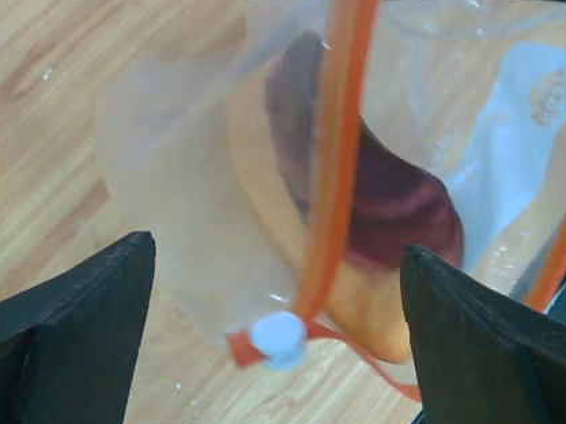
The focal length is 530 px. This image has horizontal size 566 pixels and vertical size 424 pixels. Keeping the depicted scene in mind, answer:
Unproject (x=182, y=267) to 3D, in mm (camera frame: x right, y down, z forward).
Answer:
(-68, 37, 362)

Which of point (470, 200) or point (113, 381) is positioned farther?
point (470, 200)

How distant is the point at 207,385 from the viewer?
356mm

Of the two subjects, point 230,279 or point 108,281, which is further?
point 230,279

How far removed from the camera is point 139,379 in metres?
0.350

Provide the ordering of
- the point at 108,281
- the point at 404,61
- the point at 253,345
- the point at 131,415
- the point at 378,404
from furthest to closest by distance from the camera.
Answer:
the point at 404,61 → the point at 378,404 → the point at 131,415 → the point at 253,345 → the point at 108,281

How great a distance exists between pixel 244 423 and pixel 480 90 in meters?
0.303

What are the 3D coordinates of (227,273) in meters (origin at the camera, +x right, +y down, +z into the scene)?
(-0.038, 0.042, 0.366)

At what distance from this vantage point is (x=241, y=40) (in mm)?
386

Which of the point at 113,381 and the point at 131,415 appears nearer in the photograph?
the point at 113,381

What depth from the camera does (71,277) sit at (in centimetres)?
10.9

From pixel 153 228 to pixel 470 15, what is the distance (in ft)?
0.981

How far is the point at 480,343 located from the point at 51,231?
32.0 cm

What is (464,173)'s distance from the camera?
40.2cm

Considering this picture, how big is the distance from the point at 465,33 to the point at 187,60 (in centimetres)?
22.2

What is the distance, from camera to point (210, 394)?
356mm

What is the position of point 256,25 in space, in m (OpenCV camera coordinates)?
(-0.020, -0.139, 0.389)

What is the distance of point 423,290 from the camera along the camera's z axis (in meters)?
0.124

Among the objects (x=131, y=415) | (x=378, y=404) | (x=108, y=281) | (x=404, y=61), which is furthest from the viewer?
(x=404, y=61)

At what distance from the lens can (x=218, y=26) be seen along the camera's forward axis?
1.261 ft

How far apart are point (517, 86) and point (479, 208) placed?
107 mm

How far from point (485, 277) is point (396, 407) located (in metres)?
0.114

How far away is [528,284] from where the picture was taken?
0.402 m
